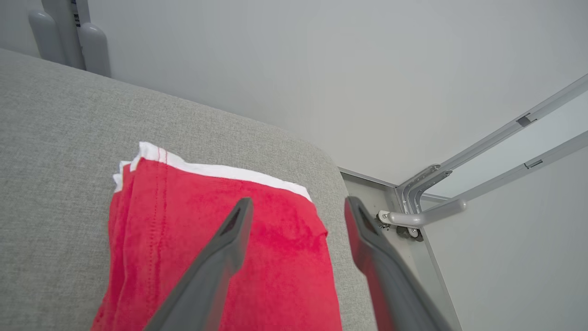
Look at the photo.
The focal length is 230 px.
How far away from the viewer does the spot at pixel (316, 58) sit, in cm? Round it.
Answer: Approximately 49 centimeters.
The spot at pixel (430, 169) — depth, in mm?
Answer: 831 millimeters, roughly.
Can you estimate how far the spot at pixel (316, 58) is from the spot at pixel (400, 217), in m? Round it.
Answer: I get 0.60 meters.
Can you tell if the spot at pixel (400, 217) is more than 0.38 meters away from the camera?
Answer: yes
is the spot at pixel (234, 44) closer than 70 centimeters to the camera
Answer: yes
